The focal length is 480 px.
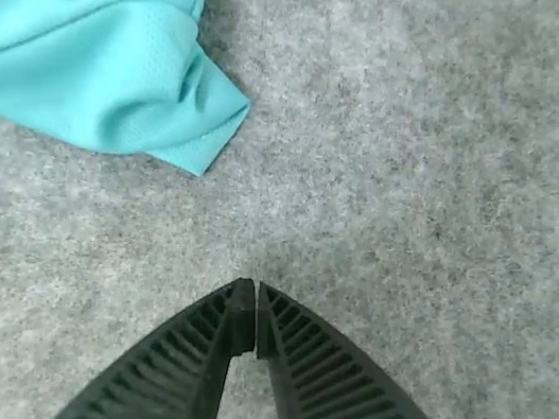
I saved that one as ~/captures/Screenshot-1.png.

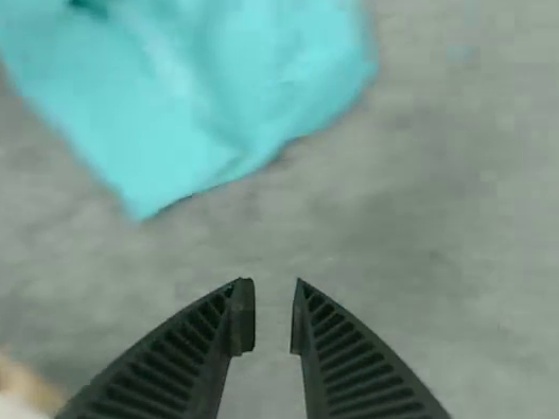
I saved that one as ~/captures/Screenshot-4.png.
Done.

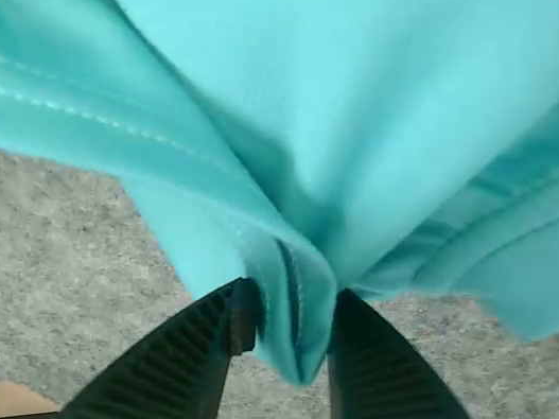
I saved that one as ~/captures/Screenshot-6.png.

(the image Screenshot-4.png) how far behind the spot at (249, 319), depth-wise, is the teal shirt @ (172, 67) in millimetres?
about 118 mm
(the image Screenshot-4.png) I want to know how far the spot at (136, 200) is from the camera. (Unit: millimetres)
about 246 mm
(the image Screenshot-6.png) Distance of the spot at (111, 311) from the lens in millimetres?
about 169 mm
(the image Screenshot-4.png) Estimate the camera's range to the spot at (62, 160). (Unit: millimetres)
about 236 mm
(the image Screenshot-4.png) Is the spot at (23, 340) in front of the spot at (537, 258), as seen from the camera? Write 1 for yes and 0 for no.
1
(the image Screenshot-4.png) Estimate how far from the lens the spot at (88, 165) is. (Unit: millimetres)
about 238 mm
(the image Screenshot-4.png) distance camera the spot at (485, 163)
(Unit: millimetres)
about 287 mm
